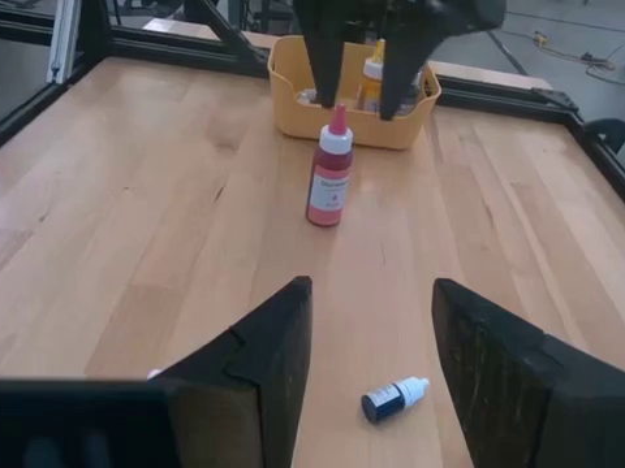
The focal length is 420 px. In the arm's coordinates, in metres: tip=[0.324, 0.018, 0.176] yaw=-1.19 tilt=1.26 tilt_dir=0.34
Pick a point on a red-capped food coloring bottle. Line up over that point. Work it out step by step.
Red-capped food coloring bottle: at (332, 155)
Spot straight below the gripper: below the picture
Error right in the picture ≈ -0.002 m
Error up in the picture ≈ 0.248 m
Picture right, in the arm's axes = (cos(yaw), sin(yaw)) = (cos(-1.19), sin(-1.19)) = (0.372, -0.928)
Picture up, in the arm's axes = (-sin(yaw), cos(yaw)) = (0.928, 0.372)
Move = error right * picture right + error up * picture up = -0.002 * (0.372, -0.928) + 0.248 * (0.928, 0.372) = (0.229, 0.094) m
Target = tip + move = (0.324, 0.018) + (0.229, 0.094) = (0.553, 0.112) m
Length of the move = sqrt(0.229^2 + 0.094^2) = 0.248 m
Lined up to begin with (within 0.02 m)? 0.248 >= 0.02, so no
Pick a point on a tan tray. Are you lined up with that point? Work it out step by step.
Tan tray: at (301, 118)
Spot straight below the gripper: below the picture
Error right in the picture ≈ -0.035 m
Error up in the picture ≈ 0.393 m
Picture right, in the arm's axes = (cos(yaw), sin(yaw)) = (cos(-1.19), sin(-1.19)) = (0.372, -0.928)
Picture up, in the arm's axes = (-sin(yaw), cos(yaw)) = (0.928, 0.372)
Move = error right * picture right + error up * picture up = -0.035 * (0.372, -0.928) + 0.393 * (0.928, 0.372) = (0.352, 0.179) m
Target = tip + move = (0.324, 0.018) + (0.352, 0.179) = (0.676, 0.197) m
Length of the move = sqrt(0.352^2 + 0.179^2) = 0.395 m
Lined up (within 0.02 m)? 0.395 >= 0.02, so no
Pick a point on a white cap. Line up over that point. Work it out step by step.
White cap: at (414, 385)
Spot straight below the gripper: below the picture
Error right in the picture ≈ 0.065 m
Error up in the picture ≈ 0.081 m
Picture right, in the arm's axes = (cos(yaw), sin(yaw)) = (cos(-1.19), sin(-1.19)) = (0.372, -0.928)
Picture up, in the arm's axes = (-sin(yaw), cos(yaw)) = (0.928, 0.372)
Move = error right * picture right + error up * picture up = 0.065 * (0.372, -0.928) + 0.081 * (0.928, 0.372) = (0.099, -0.030) m
Target = tip + move = (0.324, 0.018) + (0.099, -0.030) = (0.423, -0.012) m
Length of the move = sqrt(0.099^2 + (-0.030)^2) = 0.103 m
Lined up to begin with (within 0.02 m)? 0.103 >= 0.02, so no
